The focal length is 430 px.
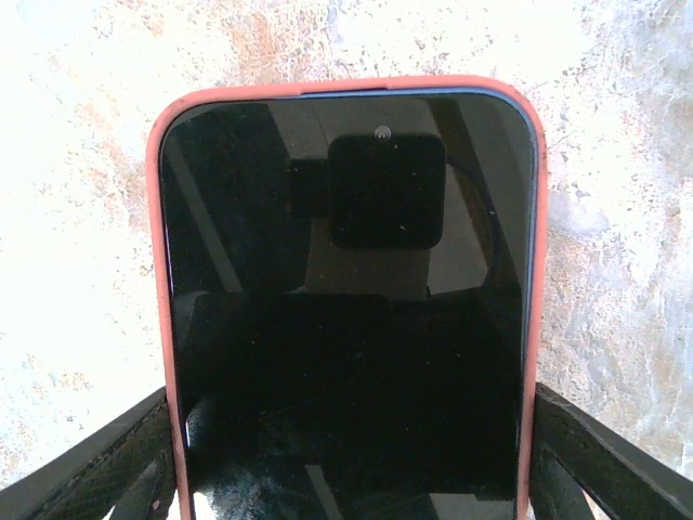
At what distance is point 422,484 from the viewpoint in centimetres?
8.5

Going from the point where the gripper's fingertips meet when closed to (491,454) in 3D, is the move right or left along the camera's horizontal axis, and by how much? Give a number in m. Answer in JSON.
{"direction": "right", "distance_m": 0.028}

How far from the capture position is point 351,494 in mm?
86

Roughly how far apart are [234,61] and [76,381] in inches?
3.17

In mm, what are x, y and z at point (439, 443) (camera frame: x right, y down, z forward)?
(19, 36, 84)

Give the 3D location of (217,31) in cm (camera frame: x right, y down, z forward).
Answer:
(-2.6, -4.7, 8.7)

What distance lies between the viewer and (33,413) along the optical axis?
0.324 ft

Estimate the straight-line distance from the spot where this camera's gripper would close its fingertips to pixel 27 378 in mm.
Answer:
76

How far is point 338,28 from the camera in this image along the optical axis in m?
0.087

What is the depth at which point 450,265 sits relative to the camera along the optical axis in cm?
7.9

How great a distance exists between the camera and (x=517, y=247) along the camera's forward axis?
78 millimetres

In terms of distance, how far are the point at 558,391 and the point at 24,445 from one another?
12.6 cm

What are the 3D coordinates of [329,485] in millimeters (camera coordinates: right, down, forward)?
(-3, 45, 85)

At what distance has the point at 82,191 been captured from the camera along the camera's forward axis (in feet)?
0.301

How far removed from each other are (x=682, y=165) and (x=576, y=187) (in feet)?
0.075

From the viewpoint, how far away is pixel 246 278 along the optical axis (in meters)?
0.080

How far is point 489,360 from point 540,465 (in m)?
0.025

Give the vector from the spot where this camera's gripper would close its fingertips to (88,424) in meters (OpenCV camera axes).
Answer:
(-0.062, 0.005, 0.003)

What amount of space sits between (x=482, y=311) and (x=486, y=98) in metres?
0.039

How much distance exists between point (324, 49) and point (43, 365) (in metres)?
0.095

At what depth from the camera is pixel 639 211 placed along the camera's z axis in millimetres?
91
